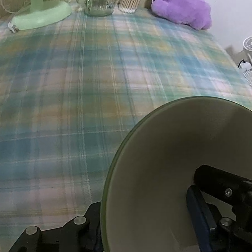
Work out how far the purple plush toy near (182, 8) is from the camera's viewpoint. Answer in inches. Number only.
16.4
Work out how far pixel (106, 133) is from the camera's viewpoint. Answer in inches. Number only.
8.2
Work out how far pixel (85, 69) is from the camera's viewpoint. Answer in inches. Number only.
10.3
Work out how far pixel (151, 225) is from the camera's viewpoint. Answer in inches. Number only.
3.5
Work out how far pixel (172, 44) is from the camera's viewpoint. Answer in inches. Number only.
14.5
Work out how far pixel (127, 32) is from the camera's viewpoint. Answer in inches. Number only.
13.9
